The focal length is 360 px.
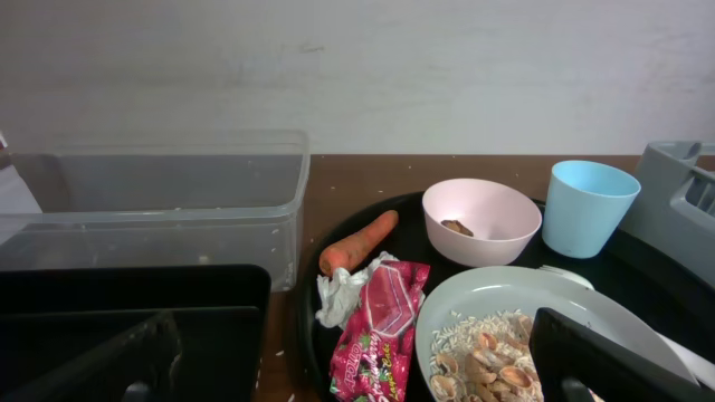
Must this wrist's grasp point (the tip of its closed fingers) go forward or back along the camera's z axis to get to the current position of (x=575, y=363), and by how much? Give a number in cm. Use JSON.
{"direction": "back", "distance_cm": 1.8}

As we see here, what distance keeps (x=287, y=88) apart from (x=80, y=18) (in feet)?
1.01

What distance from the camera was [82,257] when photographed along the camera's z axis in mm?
305

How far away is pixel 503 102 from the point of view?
0.59 metres

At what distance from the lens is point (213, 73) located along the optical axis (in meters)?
0.56

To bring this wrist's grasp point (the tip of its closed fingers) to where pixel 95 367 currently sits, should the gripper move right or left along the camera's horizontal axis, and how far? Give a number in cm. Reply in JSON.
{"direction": "left", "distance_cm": 4.7}

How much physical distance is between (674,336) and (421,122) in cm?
42.7

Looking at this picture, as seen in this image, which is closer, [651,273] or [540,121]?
[651,273]

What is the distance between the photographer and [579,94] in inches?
23.26

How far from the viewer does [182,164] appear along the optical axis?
1.472 ft

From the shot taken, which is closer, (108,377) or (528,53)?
(108,377)

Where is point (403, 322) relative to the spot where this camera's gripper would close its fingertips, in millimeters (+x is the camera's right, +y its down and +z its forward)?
(37, 60, 187)

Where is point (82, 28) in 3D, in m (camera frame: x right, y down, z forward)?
(-0.405, -0.255, 0.527)

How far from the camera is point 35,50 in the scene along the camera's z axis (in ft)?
1.78

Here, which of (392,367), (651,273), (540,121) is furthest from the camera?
(540,121)

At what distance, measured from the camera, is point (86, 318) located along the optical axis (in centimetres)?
30.9

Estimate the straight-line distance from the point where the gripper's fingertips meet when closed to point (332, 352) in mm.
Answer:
199

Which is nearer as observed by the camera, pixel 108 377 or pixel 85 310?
pixel 108 377

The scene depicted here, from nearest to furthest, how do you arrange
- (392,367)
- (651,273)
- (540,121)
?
(392,367)
(651,273)
(540,121)

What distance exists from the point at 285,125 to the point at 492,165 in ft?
1.14

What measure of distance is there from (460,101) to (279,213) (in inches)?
16.61

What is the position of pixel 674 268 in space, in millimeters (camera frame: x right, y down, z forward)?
(310, 65, 352)

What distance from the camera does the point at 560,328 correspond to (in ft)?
0.27

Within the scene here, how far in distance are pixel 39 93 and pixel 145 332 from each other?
703 millimetres

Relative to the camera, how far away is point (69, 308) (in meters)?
0.31

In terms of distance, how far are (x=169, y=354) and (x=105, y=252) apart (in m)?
0.27

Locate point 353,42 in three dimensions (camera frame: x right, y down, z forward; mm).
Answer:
(-7, -240, 546)
